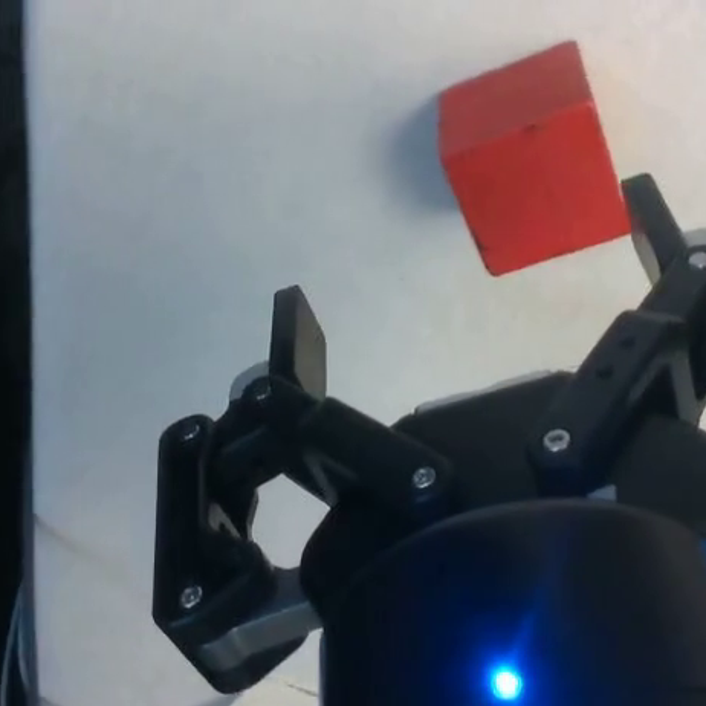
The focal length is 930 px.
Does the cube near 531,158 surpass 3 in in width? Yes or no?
no
